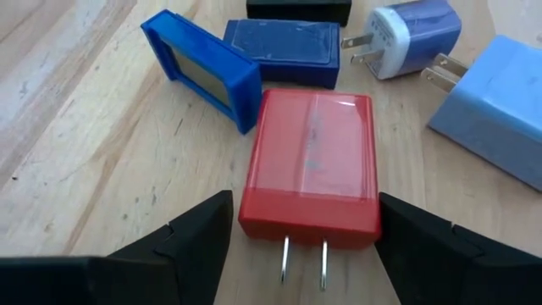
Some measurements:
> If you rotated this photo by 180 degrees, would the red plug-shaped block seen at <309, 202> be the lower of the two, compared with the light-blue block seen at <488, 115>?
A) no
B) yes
A)
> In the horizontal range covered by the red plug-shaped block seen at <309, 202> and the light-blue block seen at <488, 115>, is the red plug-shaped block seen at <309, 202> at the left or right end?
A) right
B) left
B)
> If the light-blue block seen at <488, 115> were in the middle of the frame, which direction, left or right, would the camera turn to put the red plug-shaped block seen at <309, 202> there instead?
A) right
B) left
B)
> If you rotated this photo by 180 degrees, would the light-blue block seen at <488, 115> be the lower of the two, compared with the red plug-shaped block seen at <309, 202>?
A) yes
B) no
A)
